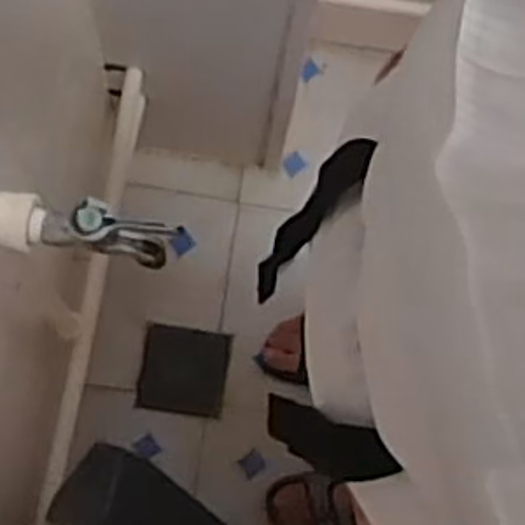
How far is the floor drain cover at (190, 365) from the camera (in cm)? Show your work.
Endpoints: (140, 364), (227, 378)
Real size ≈ 12.7 cm
Size in pixels = √((227 - 140)² + (378 - 364)²) = 88 px
Focal length ≈ 990 px
Distance = focal length × real size / size in pixels = 990 × 12.7 / 88 = 142.9 cm
